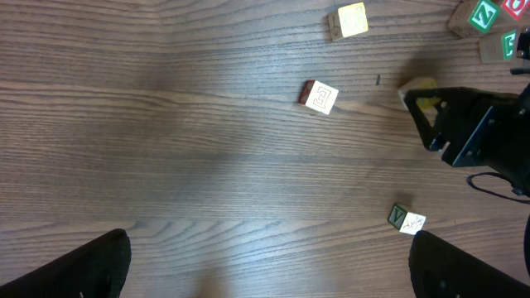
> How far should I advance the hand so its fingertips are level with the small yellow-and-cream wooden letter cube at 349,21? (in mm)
~245 millimetres
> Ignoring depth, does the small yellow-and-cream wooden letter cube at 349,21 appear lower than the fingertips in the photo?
No
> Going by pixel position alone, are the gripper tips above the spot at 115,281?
Yes
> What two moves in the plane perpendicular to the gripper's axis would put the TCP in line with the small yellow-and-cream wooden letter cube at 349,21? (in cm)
Right 8.8 centimetres and up 6.9 centimetres
